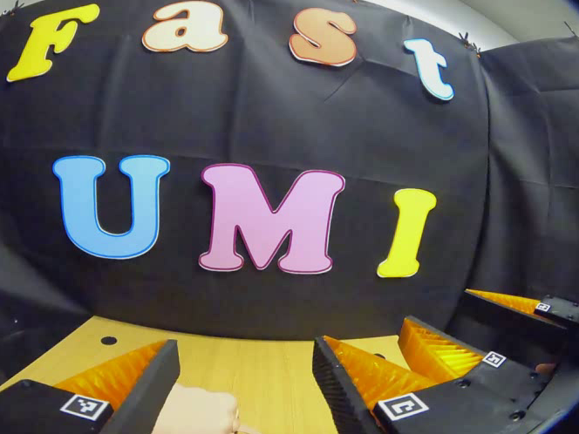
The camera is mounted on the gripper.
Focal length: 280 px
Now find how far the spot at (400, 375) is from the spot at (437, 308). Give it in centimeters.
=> Approx. 76.8 cm
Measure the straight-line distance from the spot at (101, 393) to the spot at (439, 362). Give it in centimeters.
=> Approx. 13.3 cm
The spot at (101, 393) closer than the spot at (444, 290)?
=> Yes
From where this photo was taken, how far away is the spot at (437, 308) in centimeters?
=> Approx. 70.5 cm
